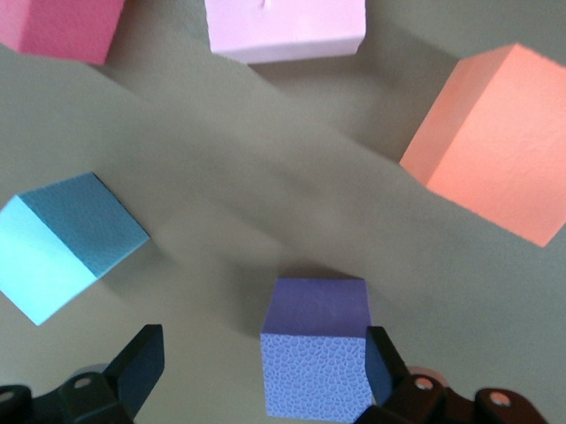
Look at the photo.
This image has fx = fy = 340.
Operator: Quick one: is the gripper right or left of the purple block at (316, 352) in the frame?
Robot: left
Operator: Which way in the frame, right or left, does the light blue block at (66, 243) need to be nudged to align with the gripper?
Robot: right
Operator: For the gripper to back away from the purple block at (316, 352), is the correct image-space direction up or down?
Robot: up
